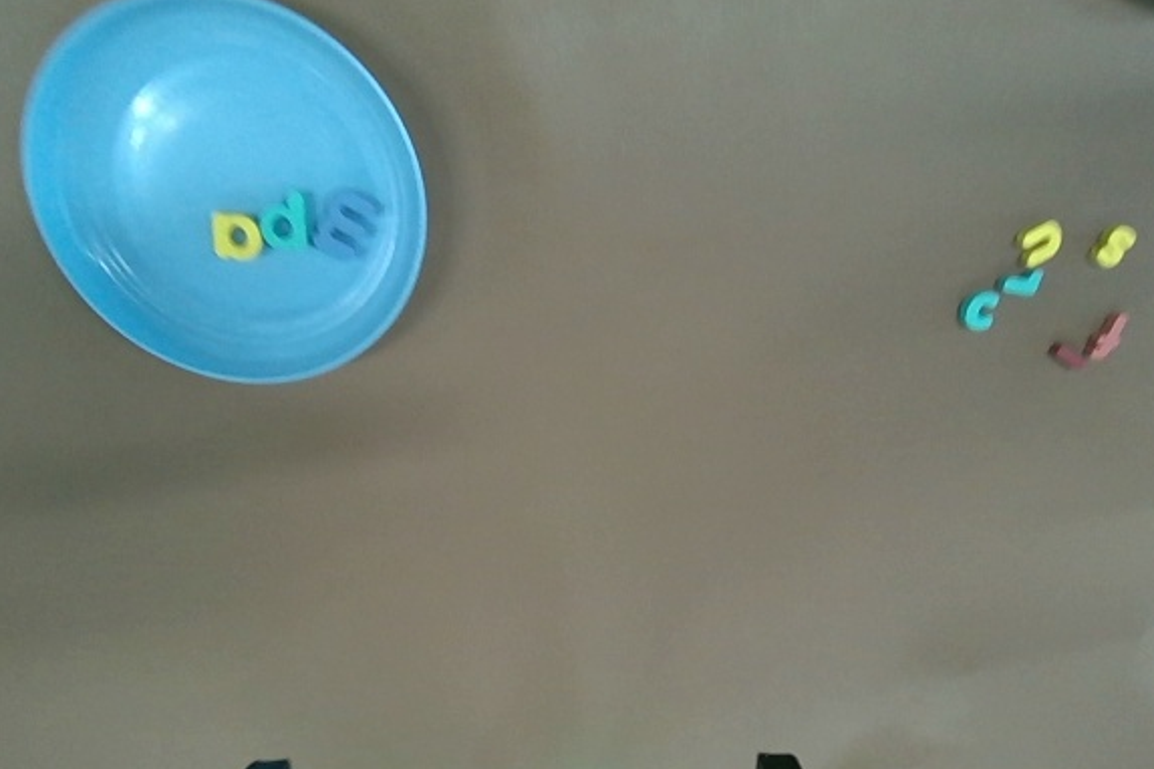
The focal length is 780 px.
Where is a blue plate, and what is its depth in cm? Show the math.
Location: (152, 145)
Edge pixels: (96, 312), (354, 54)
Span in the image = sqrt((354 - 96)^2 + (312 - 54)^2) = 365 px
Physical span: about 19.7 cm
Distance = focal length * physical span / span in the image = 780 * 19.7 / 365 = 42.1 cm
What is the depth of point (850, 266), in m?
0.499
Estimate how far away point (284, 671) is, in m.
0.581
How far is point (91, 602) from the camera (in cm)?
53.1
